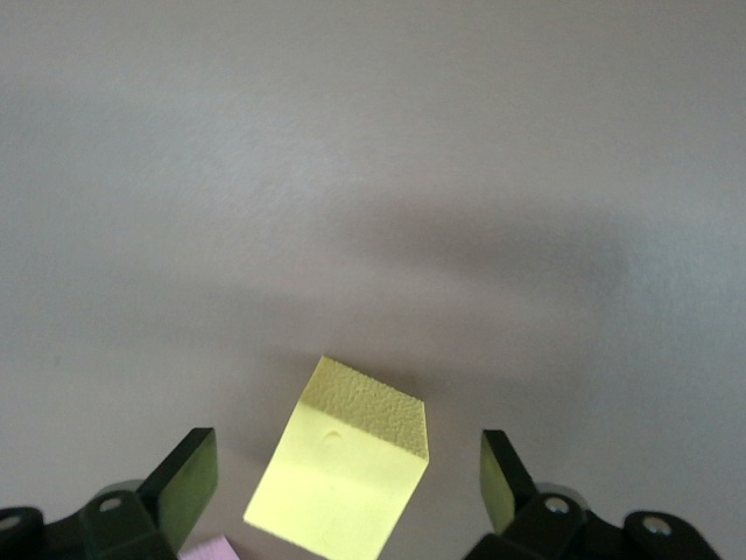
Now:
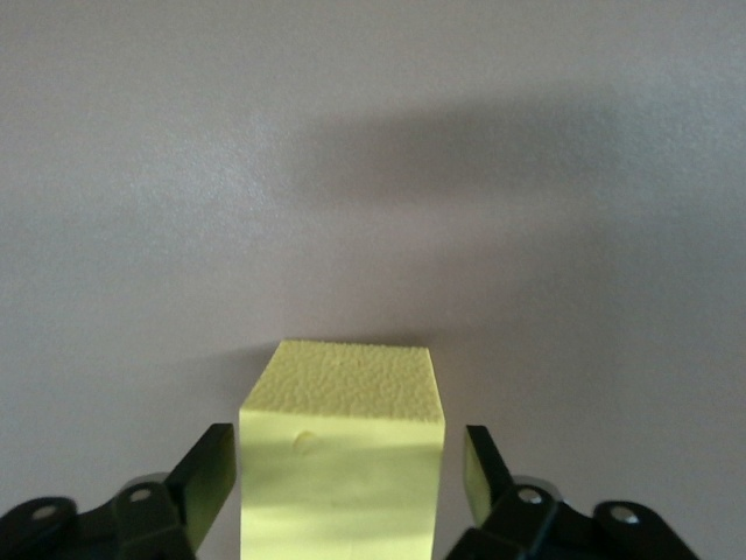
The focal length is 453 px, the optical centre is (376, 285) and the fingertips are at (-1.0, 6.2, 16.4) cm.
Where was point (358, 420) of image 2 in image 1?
[373, 437]
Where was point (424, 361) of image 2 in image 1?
[420, 411]
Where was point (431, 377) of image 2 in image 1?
[423, 425]
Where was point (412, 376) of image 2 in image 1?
[410, 419]
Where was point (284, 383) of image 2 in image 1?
[326, 391]
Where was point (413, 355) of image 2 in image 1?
[413, 403]
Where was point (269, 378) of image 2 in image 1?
[315, 384]
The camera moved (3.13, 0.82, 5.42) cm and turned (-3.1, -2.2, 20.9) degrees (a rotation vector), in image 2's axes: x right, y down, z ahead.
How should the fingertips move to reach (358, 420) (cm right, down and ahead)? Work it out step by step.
Same point in image 1: (373, 437)
Lens distortion: small
Without the rotation = (373, 437) rotated by (3.1, 2.2, -20.9) degrees = (439, 399)
Disparity in x = 439 - 358 = 81 px
Pixels from centre = 439 - 376 = 63 px
Depth = (focal length * move right - pixels from centre * move ahead) / disparity = (453 * 3.13 - 63 * 5.42) / 81 = (1417.89 - 341.46) / 81 = 1076.43 / 81 = 13.3 cm
Right of the camera = (x - centre x) * depth / focal length = (358 - 376) * 13.3 / 453 = -0.5 cm
Down from the camera = (y - centre y) * depth / focal length = (420 - 285) * 13.3 / 453 = 4.0 cm
From the fingertips = (right, down, depth) - fingertips = (-0.5, 4.0, 13.3) - (-1.0, 6.2, 16.4) = (0.5, -2.2, -3.1) cm
Would closing now pinch that exact spot? no
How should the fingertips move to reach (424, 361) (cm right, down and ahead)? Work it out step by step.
Same point in image 1: (420, 411)
Lens distortion: small
Without the rotation = (420, 411) rotated by (3.1, 2.2, -20.9) degrees = (474, 359)
Disparity in x = 474 - 424 = 50 px
Pixels from centre = 474 - 376 = 98 px
Depth = (focal length * move right - pixels from centre * move ahead) / disparity = (453 * 3.13 - 98 * 5.42) / 50 = (1417.89 - 531.16) / 50 = 886.73 / 50 = 17.7 cm
Right of the camera = (x - centre x) * depth / focal length = (424 - 376) * 17.7 / 453 = 1.9 cm
Down from the camera = (y - centre y) * depth / focal length = (361 - 285) * 17.7 / 453 = 3.0 cm
From the fingertips = (right, down, depth) - fingertips = (1.9, 3.0, 17.7) - (-1.0, 6.2, 16.4) = (2.9, -3.2, 1.3) cm
Would closing now pinch that exact spot? no
